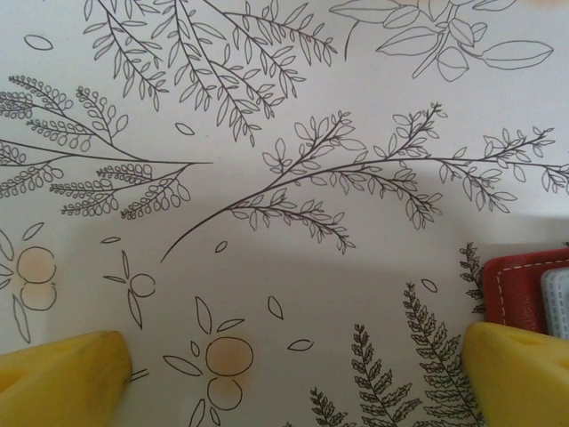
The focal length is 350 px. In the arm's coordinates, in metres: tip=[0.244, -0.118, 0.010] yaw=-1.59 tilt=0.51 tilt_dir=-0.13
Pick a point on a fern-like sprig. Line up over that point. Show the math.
Fern-like sprig: at (451, 393)
Where the gripper would land: (294, 340)
Error right in the picture ≈ 0.043 m
Error up in the picture ≈ -0.015 m
Picture right, in the arm's axes = (cos(yaw), sin(yaw)) = (cos(-1.59), sin(-1.59)) = (-0.019, -1.000)
Picture up, in the arm's axes = (-sin(yaw), cos(yaw)) = (1.000, -0.019)
Move = error right × picture right + error up × picture up = 0.043 × (-0.019, -1.000) + (-0.015) × (1.000, -0.019) = (-0.016, -0.043) m
New position = tip + move = (0.244, -0.118) + (-0.016, -0.043) = (0.228, -0.161) m
Distance to move = √((-0.016)² + (-0.043)²) = 0.046 m
Lined up already (within 0.02 m)? 0.046 ≥ 0.02, so no
